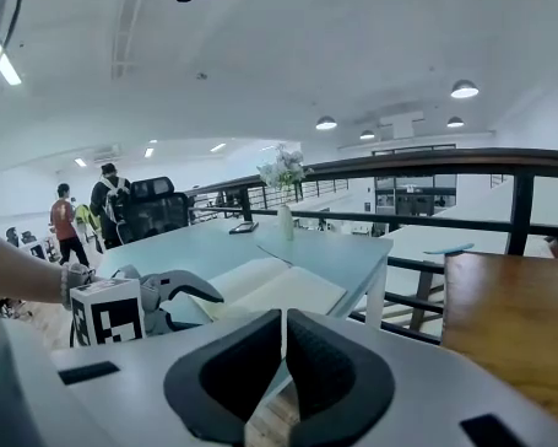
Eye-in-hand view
Could you estimate how much farther the point at [218, 251] is from the camera than the notebook near [260, 284]?
[a] 0.58 m [b] 0.28 m [c] 1.20 m
[b]
Could you estimate how much farther the point at [308, 82] is from the camera than the point at [137, 246]?
[a] 2.38 m [b] 4.95 m
[a]
Could you estimate how much farther the point at [404, 130] is from the camera than the point at [174, 91]?
[a] 1.46 m [b] 0.82 m [c] 4.59 m [d] 2.59 m
[a]
